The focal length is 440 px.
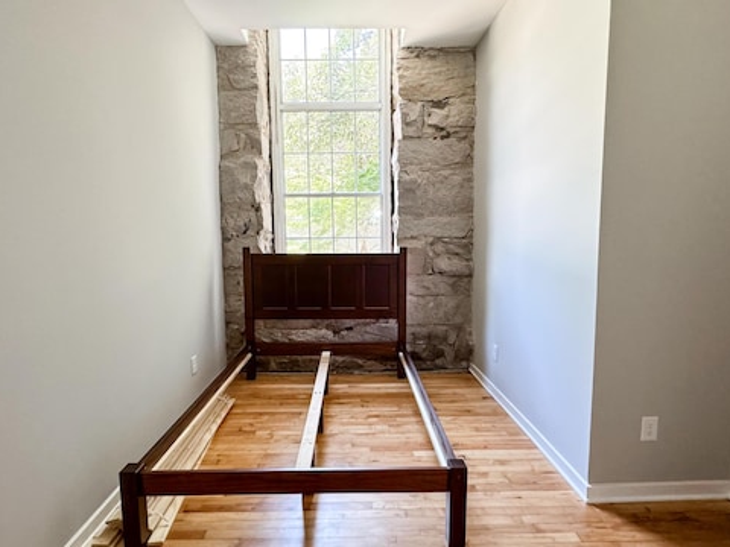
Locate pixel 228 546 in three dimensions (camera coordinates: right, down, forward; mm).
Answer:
(-547, 1096, 1767)

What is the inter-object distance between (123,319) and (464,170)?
2.91m

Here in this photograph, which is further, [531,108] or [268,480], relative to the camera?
[531,108]

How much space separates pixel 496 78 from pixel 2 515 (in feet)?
11.8

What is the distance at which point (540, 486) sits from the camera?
216 centimetres

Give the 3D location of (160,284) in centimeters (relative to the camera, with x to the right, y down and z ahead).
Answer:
(-117, 6, 251)

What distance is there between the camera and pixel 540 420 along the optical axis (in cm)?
253

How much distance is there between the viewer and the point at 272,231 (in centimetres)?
415

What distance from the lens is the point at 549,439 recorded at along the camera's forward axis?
7.92ft

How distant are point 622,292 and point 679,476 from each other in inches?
36.1

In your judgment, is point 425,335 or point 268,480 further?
point 425,335

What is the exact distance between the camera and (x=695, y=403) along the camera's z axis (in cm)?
203

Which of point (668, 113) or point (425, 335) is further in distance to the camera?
point (425, 335)

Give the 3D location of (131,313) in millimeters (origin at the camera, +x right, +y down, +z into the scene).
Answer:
(-1140, 197, 2143)

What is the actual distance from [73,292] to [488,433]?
2.34 meters

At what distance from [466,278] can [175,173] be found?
2.49m

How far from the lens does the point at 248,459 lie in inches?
95.7

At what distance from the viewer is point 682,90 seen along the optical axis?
1904 millimetres

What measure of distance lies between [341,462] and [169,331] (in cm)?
127

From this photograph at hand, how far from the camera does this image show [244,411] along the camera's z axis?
121 inches

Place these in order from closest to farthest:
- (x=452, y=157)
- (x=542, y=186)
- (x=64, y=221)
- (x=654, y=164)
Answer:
1. (x=64, y=221)
2. (x=654, y=164)
3. (x=542, y=186)
4. (x=452, y=157)

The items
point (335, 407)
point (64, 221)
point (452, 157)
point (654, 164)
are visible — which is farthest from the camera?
point (452, 157)

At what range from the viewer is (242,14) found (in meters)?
3.08
